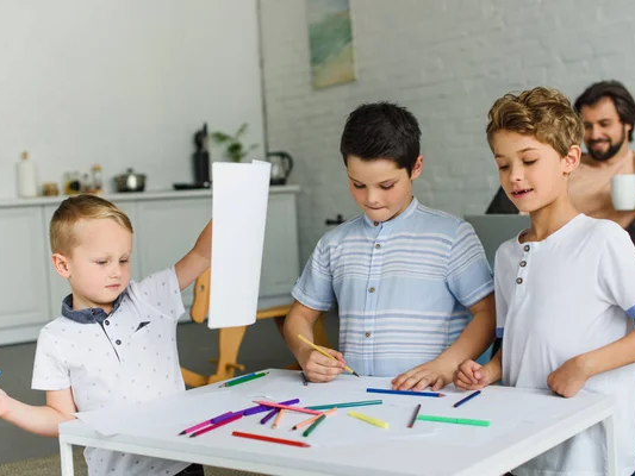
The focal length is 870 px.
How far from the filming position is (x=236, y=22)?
698cm

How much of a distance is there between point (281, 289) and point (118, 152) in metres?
1.59

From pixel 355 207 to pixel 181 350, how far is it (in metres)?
1.81

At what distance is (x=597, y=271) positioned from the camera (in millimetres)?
1488

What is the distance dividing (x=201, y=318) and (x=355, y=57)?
9.61ft

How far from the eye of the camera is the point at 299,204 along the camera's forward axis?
6812 millimetres

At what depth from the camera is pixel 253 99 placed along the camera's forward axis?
705 centimetres

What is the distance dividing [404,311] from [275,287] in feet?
15.9

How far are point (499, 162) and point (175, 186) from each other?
4.83 metres

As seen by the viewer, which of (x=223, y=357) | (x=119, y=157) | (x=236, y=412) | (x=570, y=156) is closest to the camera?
(x=236, y=412)

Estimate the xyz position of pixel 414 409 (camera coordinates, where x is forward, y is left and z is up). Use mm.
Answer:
(1305, -145, -259)

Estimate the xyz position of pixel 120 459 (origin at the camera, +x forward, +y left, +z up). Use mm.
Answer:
(1556, 353, -399)

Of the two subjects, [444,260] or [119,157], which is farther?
[119,157]

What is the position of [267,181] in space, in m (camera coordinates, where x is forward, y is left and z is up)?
(1.45, 0.08, 0.09)

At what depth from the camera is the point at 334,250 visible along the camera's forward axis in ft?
6.13

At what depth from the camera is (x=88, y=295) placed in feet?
5.25

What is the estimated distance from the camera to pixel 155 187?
6572 millimetres

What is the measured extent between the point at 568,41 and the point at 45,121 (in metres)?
3.53

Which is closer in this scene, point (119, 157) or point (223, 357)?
point (223, 357)

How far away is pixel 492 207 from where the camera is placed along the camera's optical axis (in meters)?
4.16

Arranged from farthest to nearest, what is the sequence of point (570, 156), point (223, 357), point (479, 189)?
1. point (479, 189)
2. point (223, 357)
3. point (570, 156)

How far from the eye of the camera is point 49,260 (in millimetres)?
5546

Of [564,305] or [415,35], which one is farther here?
[415,35]
